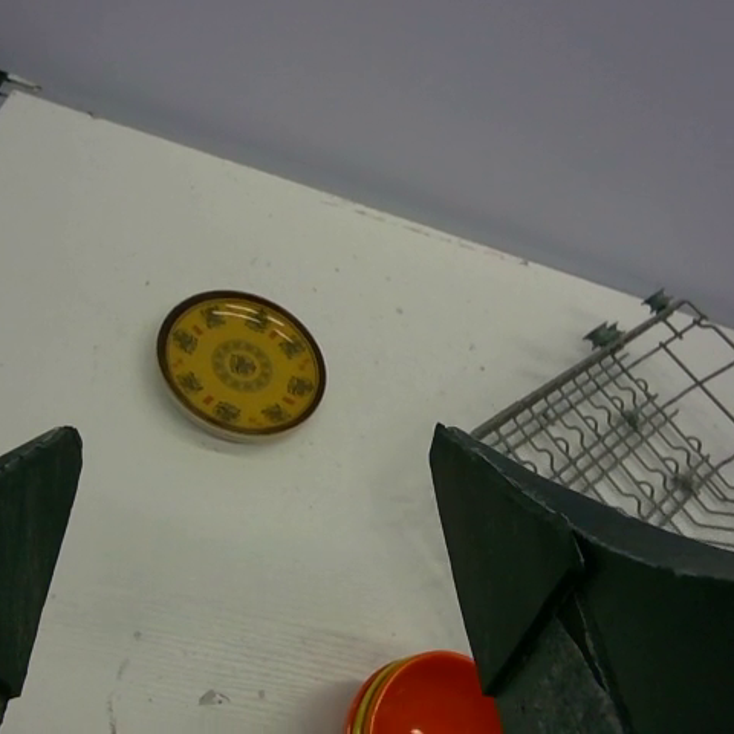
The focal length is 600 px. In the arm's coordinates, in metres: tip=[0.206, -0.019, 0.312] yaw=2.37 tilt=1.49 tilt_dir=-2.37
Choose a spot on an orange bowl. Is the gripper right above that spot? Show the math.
Orange bowl: at (431, 695)
Going straight down, the gripper lands at: (127, 682)
Gap right in the picture ≈ 0.184 m
Gap up in the picture ≈ -0.009 m
Picture right, in the arm's axes = (cos(yaw), sin(yaw)) = (cos(2.37), sin(2.37)) = (-0.717, 0.697)
Picture up, in the arm's axes = (-sin(yaw), cos(yaw)) = (-0.697, -0.717)
Move = gap right × picture right + gap up × picture up = 0.184 × (-0.717, 0.697) + (-0.009) × (-0.697, -0.717) = (-0.126, 0.135) m
Target = tip + move = (0.206, -0.019) + (-0.126, 0.135) = (0.080, 0.116) m
Distance to move = √((-0.126)² + 0.135²) = 0.185 m
Lined up (within 0.02 m)? 0.185 ≥ 0.02, so no
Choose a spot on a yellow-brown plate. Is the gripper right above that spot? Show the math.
Yellow-brown plate: at (240, 363)
Going straight down, the gripper lands at: (127, 682)
Gap right in the picture ≈ 0.059 m
Gap up in the picture ≈ 0.253 m
Picture right, in the arm's axes = (cos(yaw), sin(yaw)) = (cos(2.37), sin(2.37)) = (-0.717, 0.697)
Picture up, in the arm's axes = (-sin(yaw), cos(yaw)) = (-0.697, -0.717)
Move = gap right × picture right + gap up × picture up = 0.059 × (-0.717, 0.697) + 0.253 × (-0.697, -0.717) = (-0.219, -0.140) m
Target = tip + move = (0.206, -0.019) + (-0.219, -0.140) = (-0.013, -0.159) m
Distance to move = √((-0.219)² + (-0.140)²) = 0.260 m
Lined up (within 0.02 m)? 0.260 ≥ 0.02, so no
